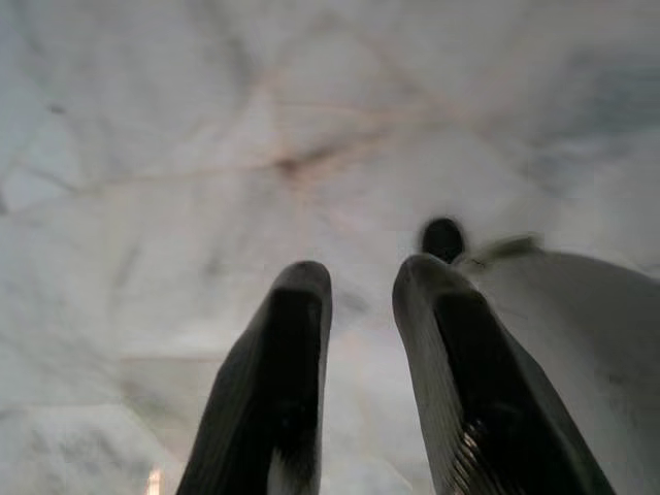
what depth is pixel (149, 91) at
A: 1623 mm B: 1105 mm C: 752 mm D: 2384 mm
C
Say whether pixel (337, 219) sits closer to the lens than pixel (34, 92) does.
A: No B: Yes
B
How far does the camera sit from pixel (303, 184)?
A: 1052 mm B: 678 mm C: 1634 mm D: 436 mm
B
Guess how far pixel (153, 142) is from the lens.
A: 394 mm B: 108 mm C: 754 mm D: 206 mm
C
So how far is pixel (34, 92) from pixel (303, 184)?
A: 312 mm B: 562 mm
B
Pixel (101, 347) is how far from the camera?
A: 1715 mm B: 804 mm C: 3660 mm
B
